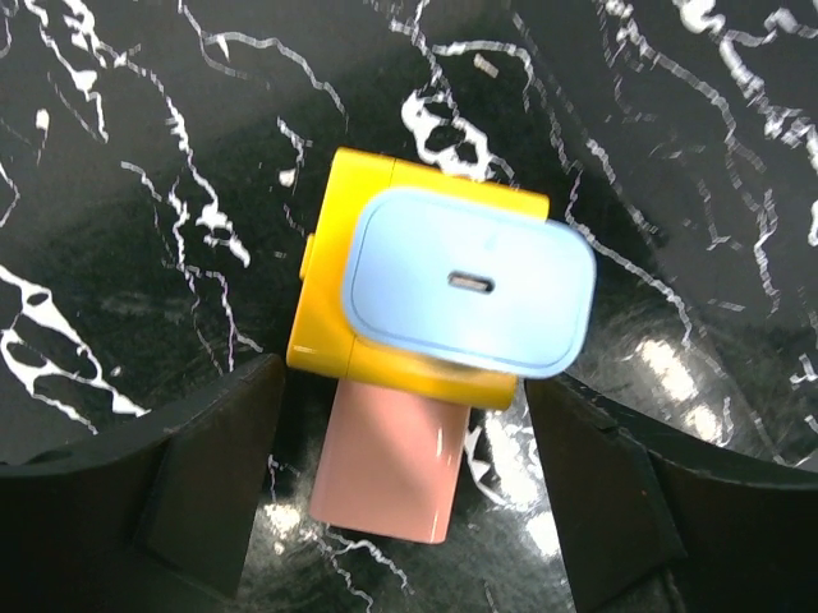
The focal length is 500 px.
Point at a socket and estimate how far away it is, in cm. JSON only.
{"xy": [330, 275], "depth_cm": 12.5}
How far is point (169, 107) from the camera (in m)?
0.184
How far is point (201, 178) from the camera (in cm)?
18.3
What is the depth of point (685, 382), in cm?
19.3
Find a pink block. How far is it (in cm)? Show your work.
Position in the image: (390, 466)
Opposite edges: (322, 449), (456, 477)
Apparent size = sqrt((456 - 322)**2 + (477 - 449)**2) = 137 px
Physical size ~ 4.0 cm
Depth = focal length * physical size / apparent size = 500 * 4.0 / 137 = 14.6 cm
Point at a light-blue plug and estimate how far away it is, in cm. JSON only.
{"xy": [469, 284], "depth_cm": 8.5}
